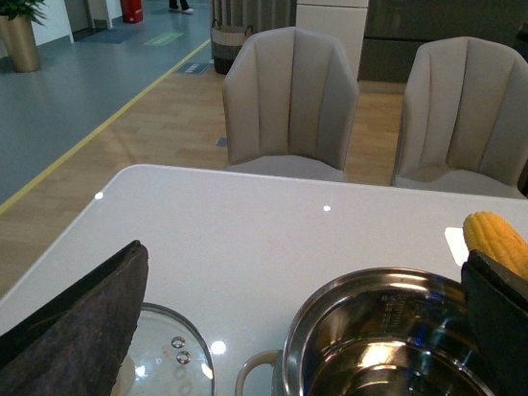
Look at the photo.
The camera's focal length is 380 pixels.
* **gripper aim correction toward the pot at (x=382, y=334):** Right: 11.2 centimeters, down: 27.5 centimeters.
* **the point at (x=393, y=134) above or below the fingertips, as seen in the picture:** Above.
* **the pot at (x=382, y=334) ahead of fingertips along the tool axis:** 18.8 centimeters.
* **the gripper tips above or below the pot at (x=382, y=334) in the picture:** Above.
